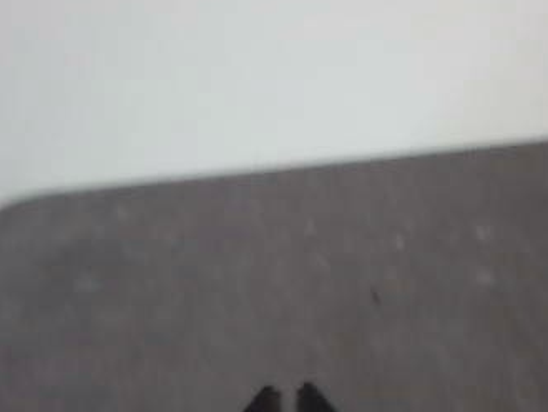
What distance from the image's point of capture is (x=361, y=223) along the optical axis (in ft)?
1.968

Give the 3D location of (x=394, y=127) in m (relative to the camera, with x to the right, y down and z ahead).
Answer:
(0.114, -0.075, 0.714)

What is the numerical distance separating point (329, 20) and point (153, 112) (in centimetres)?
18.2

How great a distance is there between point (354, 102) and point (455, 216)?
0.168 m

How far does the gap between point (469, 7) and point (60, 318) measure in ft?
1.422

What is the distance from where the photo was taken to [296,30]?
0.677m

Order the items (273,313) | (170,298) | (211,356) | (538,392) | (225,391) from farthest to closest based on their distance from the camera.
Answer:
(170,298) → (273,313) → (211,356) → (225,391) → (538,392)

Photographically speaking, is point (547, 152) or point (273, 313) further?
point (547, 152)

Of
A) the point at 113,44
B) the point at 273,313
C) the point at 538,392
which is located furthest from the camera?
the point at 113,44

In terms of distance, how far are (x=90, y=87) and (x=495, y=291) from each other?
1.350 ft

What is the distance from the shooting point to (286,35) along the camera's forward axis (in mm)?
679

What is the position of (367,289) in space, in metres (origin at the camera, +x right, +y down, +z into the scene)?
(0.063, 0.056, 0.504)

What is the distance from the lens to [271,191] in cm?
68.7

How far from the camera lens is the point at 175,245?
60.3 cm

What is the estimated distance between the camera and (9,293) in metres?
0.557

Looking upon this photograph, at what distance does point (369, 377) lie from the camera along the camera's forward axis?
1.360ft

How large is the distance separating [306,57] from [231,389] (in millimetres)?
362

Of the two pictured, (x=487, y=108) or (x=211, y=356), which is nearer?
(x=211, y=356)

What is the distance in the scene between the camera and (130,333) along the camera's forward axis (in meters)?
0.488

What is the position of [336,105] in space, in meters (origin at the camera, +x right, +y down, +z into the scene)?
(0.058, -0.094, 0.705)

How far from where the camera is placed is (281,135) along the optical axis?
71.6 centimetres

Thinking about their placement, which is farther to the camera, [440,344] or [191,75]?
[191,75]

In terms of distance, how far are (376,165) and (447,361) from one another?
0.321m
